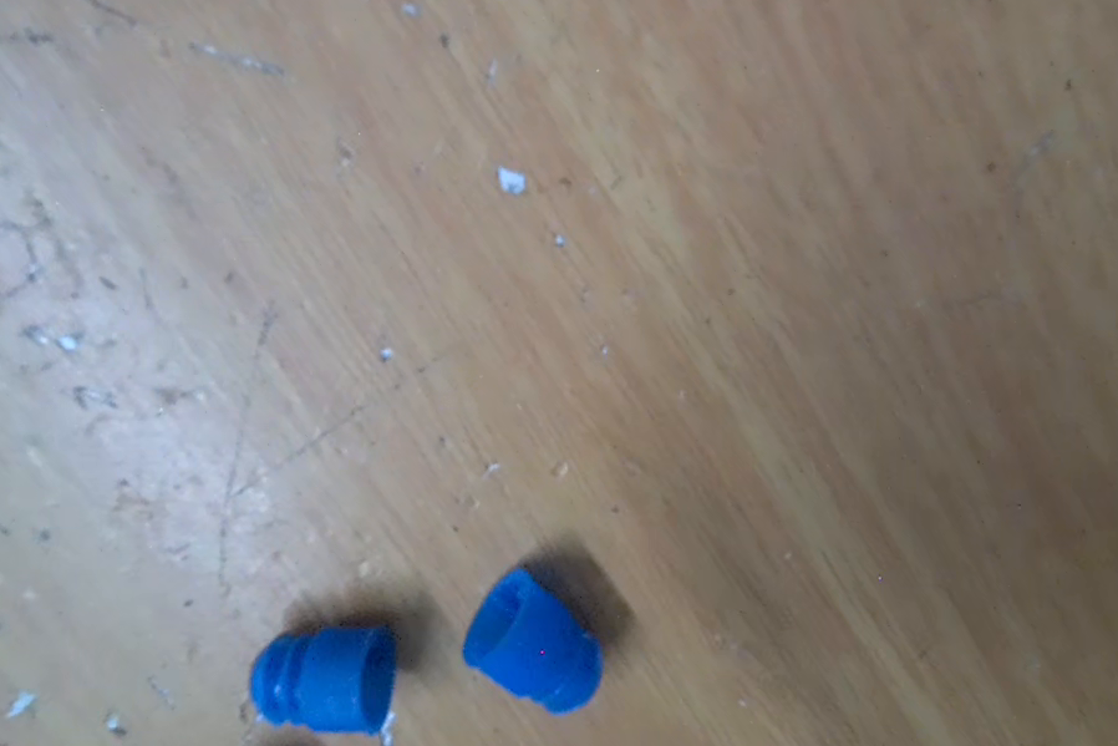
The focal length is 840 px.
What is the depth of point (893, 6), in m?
0.120
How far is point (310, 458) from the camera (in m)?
0.136
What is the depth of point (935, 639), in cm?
14.5
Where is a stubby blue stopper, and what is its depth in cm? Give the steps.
Pixel: (321, 679)
Endpoints: (252, 677), (394, 681)
Size in the image = √((394 - 252)² + (681 - 677)²) = 142 px
Physical size ≈ 2.2 cm
Depth = focal length · physical size / size in the image = 840 · 2.2 / 142 = 13.0 cm
